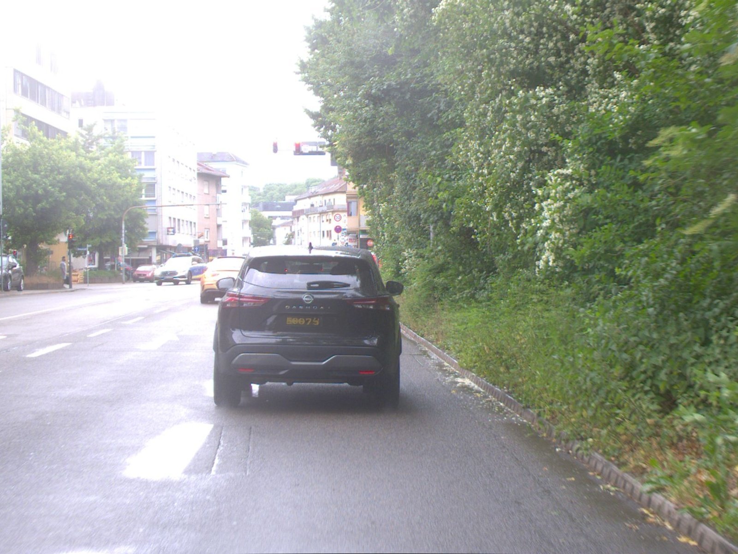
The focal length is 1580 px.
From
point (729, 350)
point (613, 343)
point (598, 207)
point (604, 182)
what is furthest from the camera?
point (604, 182)

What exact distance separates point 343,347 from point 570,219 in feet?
7.91

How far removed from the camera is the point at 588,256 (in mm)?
12787

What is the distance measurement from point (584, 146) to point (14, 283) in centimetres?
5544

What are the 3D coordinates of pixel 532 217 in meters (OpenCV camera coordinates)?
(1.69, -0.61, 16.30)

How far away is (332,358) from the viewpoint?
47.2ft

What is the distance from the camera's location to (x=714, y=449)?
9994 millimetres

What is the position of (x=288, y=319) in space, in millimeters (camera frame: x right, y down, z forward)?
(-714, 380, 14115)

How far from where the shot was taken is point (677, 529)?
8.92m

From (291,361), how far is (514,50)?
372 centimetres

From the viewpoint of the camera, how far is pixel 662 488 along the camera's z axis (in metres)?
9.38

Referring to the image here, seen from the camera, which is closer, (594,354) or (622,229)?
(594,354)

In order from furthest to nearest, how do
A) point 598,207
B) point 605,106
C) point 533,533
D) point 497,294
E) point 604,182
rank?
1. point 497,294
2. point 605,106
3. point 604,182
4. point 598,207
5. point 533,533

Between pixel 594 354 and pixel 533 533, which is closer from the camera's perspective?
pixel 533 533

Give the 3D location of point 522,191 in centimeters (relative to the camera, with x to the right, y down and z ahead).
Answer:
(160, -88, 1647)

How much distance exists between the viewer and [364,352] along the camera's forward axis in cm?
1443

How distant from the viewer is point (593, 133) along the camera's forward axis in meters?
14.2

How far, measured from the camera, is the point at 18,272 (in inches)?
2757

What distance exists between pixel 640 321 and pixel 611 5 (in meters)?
4.32

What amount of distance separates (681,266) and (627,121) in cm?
241

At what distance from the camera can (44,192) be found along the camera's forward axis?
78.7 m

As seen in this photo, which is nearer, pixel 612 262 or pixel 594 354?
pixel 594 354

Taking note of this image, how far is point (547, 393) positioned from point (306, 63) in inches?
1534
